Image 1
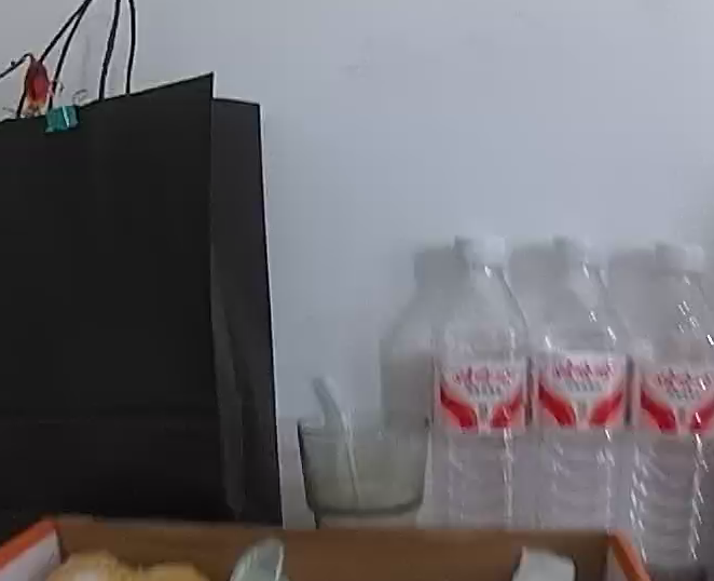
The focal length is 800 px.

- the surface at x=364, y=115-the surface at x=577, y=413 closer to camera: the surface at x=577, y=413
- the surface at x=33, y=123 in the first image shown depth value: 49.7 cm
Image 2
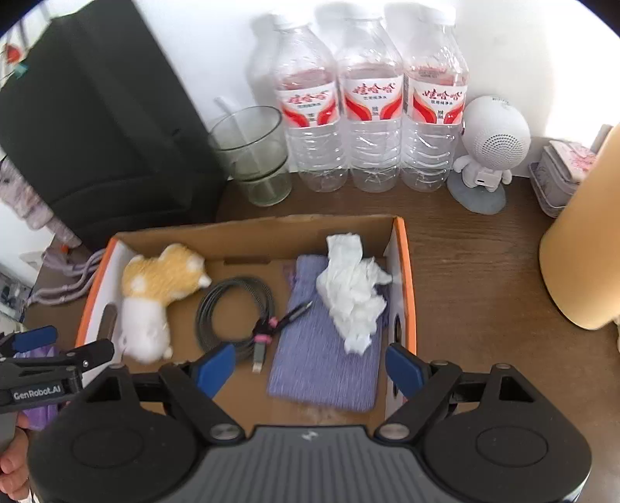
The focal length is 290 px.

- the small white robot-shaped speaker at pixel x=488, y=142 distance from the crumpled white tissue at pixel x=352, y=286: 20.1 cm
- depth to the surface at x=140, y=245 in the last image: 29.5 cm
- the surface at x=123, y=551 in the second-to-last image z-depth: 42.6 cm
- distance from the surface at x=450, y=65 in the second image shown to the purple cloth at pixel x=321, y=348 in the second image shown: 29.1 cm
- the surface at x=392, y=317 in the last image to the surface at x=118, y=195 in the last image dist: 32.7 cm
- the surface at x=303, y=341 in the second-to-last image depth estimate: 56.2 cm
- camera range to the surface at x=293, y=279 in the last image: 28.5 cm
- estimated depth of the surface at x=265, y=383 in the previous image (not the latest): 54.3 cm
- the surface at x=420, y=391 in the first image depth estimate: 53.3 cm
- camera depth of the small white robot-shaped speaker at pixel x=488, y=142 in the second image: 22.3 cm
